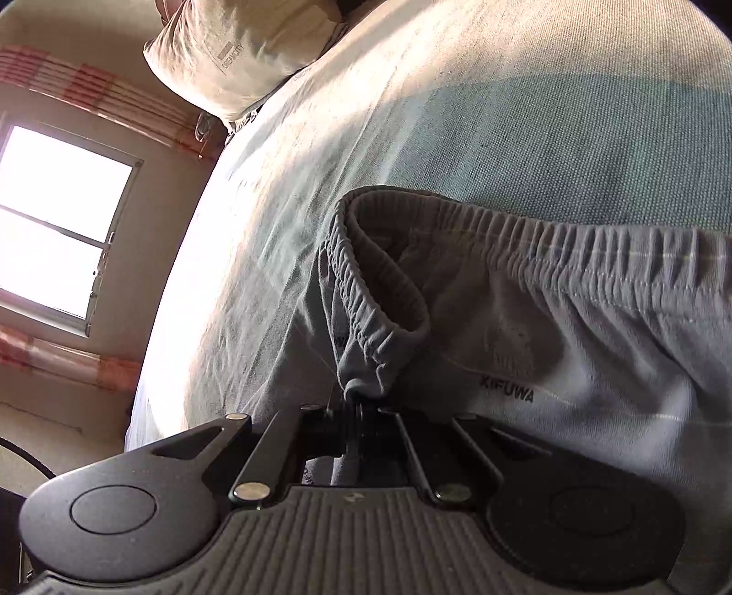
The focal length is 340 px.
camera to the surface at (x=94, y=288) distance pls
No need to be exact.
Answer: 1.9 m.
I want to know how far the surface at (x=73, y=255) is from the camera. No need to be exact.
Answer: 1.8 m.
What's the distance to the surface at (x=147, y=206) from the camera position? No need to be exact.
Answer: 1.9 m.
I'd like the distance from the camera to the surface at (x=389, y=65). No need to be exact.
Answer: 0.2 m.
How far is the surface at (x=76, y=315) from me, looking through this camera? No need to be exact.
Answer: 2.0 m.
